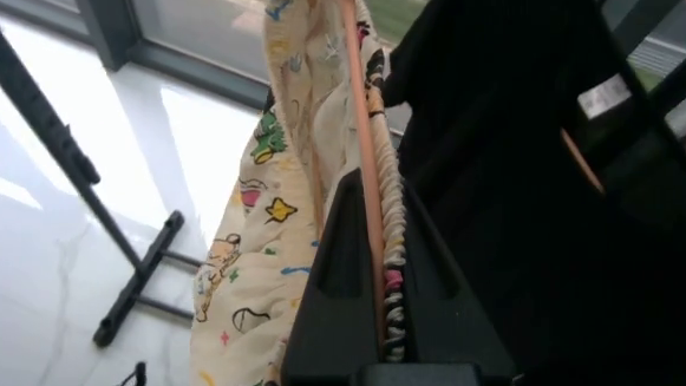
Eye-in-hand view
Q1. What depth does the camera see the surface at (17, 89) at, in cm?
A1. about 53.0 cm

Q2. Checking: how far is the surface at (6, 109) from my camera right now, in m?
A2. about 1.402 m

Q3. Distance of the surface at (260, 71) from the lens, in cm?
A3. about 162.2 cm

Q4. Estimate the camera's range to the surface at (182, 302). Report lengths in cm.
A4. about 117.6 cm

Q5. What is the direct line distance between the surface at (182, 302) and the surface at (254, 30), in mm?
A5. about 1023 mm

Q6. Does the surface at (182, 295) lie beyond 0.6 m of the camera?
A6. yes

